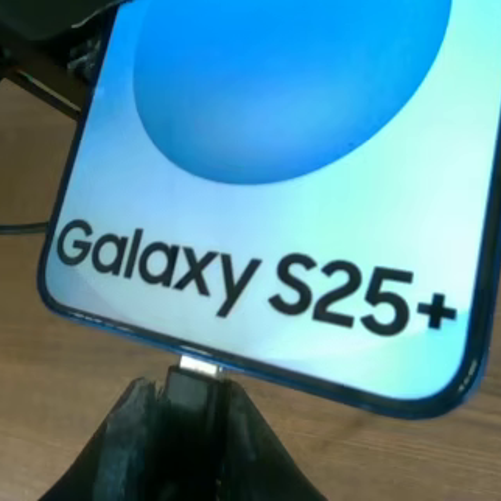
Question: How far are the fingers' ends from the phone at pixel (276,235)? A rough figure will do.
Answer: 4cm

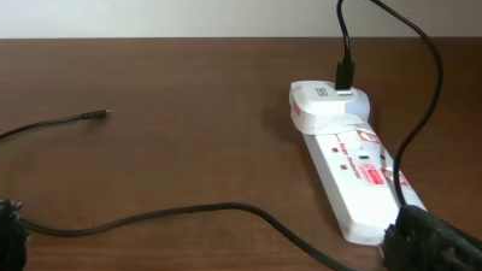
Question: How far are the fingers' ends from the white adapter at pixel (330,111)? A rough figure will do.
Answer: 29cm

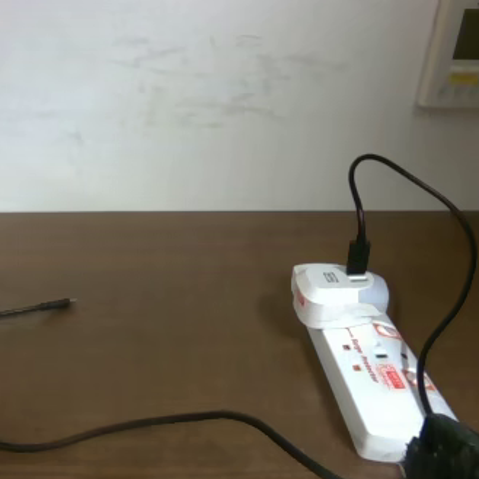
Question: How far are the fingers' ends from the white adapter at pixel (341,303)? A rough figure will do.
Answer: 29cm

